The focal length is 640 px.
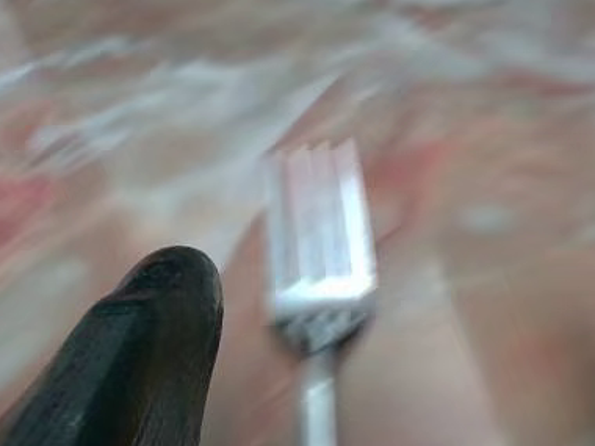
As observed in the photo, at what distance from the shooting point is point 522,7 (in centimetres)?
25.3

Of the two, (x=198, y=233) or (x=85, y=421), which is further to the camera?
(x=198, y=233)

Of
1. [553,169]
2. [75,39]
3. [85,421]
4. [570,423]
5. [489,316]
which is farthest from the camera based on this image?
[75,39]

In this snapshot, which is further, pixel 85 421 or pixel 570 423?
pixel 570 423

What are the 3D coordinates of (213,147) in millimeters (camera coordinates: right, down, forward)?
(-27, -24, 205)

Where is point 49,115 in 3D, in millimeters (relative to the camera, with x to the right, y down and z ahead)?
(-92, -40, 242)

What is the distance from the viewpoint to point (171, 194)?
0.617 ft

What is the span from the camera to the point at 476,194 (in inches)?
6.53

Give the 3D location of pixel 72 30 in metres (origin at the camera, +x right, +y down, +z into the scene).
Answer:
(-0.106, -0.091, 0.308)

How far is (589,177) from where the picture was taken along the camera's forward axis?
16.5cm

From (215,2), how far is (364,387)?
237 millimetres

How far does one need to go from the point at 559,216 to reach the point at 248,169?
0.295ft

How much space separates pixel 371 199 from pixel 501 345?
0.189 ft

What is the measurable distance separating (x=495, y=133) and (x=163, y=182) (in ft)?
0.333

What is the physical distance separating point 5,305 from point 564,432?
13.3 centimetres

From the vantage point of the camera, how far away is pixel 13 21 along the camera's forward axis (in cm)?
33.1

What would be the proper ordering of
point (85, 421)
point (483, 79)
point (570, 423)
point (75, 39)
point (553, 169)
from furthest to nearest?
point (75, 39)
point (483, 79)
point (553, 169)
point (570, 423)
point (85, 421)

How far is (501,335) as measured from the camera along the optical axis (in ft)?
0.427

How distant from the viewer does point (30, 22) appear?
0.325 m

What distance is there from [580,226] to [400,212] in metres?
0.045

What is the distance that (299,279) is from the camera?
0.151 m

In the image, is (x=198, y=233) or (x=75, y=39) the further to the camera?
(x=75, y=39)

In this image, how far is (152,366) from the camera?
0.070 metres
